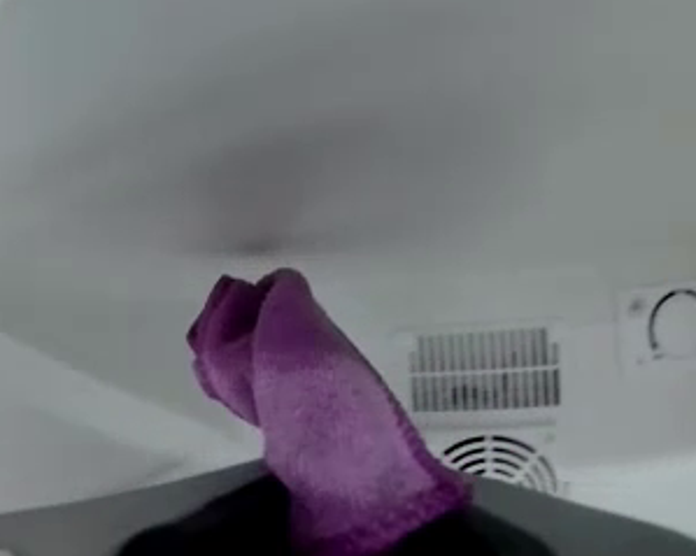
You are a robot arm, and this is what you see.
distance from pixel x=408, y=454 to the purple cloth at x=310, y=398? Report lengths in meters. -> 0.03 m
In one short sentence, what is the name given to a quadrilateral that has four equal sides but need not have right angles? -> Such a quadrilateral is called a rhombus.
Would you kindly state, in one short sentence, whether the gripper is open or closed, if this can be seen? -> The gripper appears to be closed on the fabric, although its tips are hidden from view.
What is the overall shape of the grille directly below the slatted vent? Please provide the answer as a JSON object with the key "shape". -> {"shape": "round"}
What is the Euclidean distance between pixel x=638, y=468 and pixel x=313, y=436? Report lengths in meters. -> 0.20 m
Looking at this photo, what's the depth of the purple cloth at x=310, y=398? Report lengths in meters. -> 0.09 m
Let me check the distance from pixel x=313, y=499 to pixel x=282, y=394. Report lengths in meters. -> 0.03 m
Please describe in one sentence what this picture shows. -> The picture shows a folded purple cloth at the end of a dark gripper, in front of a pale surface with a slatted vent and a round grille.
